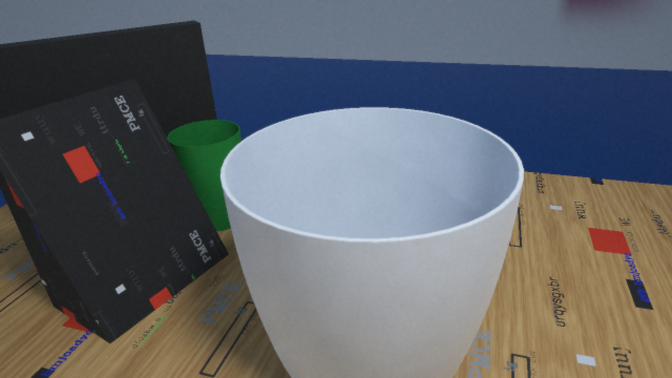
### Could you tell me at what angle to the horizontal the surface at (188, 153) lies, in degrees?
About 90 deg

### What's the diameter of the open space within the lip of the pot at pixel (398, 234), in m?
About 0.18 m

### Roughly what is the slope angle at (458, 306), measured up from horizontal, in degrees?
About 85 deg

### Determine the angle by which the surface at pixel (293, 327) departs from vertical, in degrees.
About 7 deg

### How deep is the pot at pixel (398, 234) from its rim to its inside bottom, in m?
About 0.15 m

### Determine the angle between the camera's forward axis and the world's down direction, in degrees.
About 61 deg

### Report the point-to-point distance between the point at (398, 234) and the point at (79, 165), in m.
About 0.27 m

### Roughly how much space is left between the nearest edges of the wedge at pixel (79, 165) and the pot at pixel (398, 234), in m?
About 0.09 m

